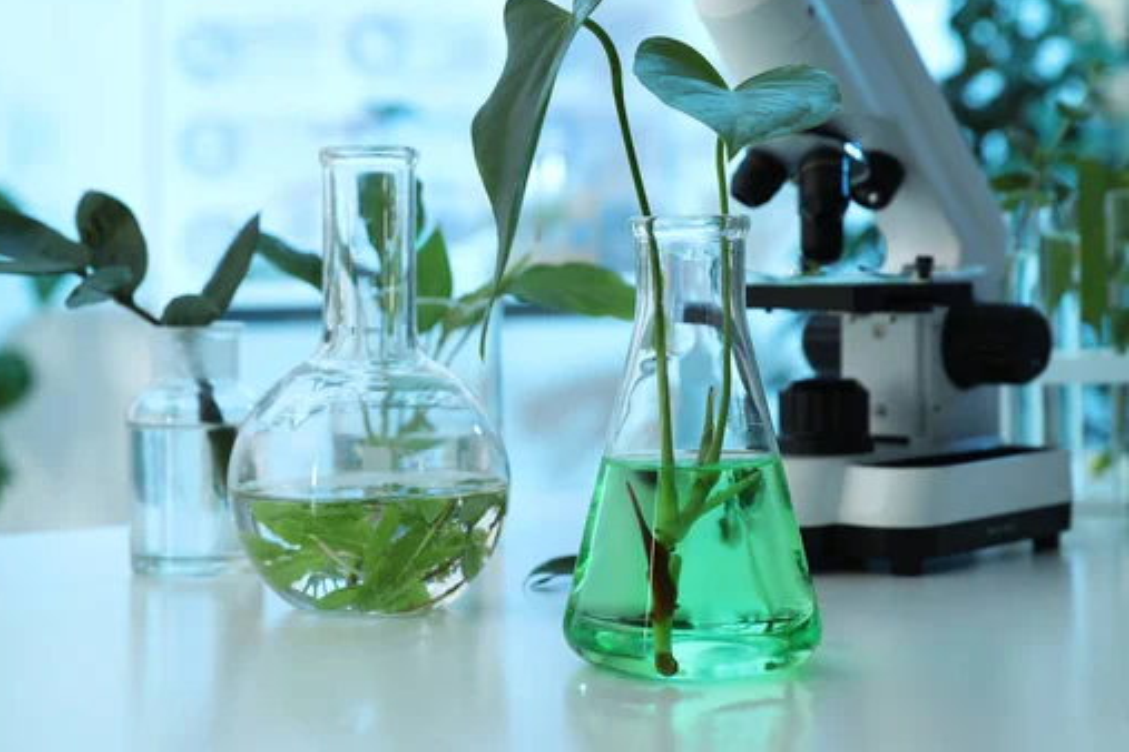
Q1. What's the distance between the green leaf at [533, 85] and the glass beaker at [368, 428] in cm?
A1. 25.8 cm

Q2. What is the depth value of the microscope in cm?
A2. 125.0 cm

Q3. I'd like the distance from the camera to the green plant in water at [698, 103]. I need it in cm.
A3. 83.2 cm

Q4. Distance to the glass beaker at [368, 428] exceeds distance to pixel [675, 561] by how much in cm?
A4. 16.2 cm

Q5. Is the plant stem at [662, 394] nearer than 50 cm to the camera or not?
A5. no

